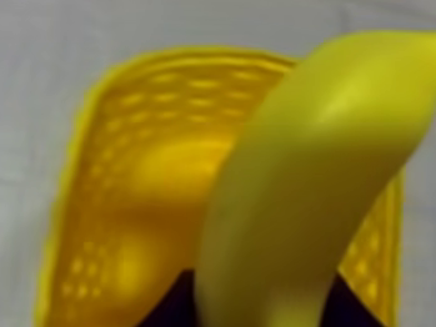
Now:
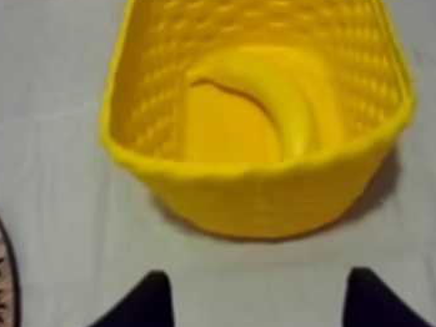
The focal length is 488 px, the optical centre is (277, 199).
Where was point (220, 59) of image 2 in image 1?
[177, 150]
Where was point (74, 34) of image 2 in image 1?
[1, 35]
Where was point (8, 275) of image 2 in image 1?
out of view
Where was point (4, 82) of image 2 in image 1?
out of view
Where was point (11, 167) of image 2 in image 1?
out of view
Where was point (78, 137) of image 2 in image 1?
out of view
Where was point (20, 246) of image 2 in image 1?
out of view
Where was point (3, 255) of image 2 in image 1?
out of view
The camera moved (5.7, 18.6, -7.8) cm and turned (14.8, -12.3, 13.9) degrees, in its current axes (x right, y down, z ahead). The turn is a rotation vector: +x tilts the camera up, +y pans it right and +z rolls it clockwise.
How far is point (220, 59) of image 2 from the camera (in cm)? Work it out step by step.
Same point in image 1: (177, 150)
Lens distortion: too large to triangulate
Estimated depth: about 41.6 cm
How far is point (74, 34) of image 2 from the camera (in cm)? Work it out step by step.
Same point in image 1: (1, 35)
Lens distortion: too large to triangulate
Estimated depth: about 46.6 cm
